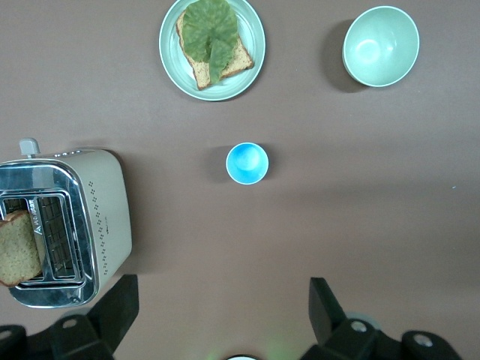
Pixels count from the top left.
Operator: From the gripper camera's point of view, where exactly is the sky-blue cup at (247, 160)? Please answer with x, y, z in mm using the axes x right, y down, z forward.
Robot: 11, -46, 603
